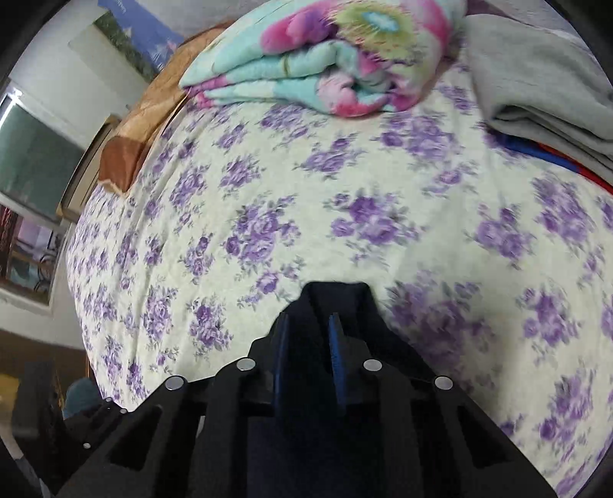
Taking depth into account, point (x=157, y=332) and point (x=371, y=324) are 24 cm apart.
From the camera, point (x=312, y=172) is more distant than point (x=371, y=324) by 7 cm.
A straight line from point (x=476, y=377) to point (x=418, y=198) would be 14 cm long.
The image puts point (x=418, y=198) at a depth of 16 cm.
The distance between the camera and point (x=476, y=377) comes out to 11 cm.
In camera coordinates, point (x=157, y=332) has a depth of 23 cm.
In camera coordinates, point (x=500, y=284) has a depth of 12 cm.
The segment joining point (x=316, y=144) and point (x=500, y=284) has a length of 20 cm.
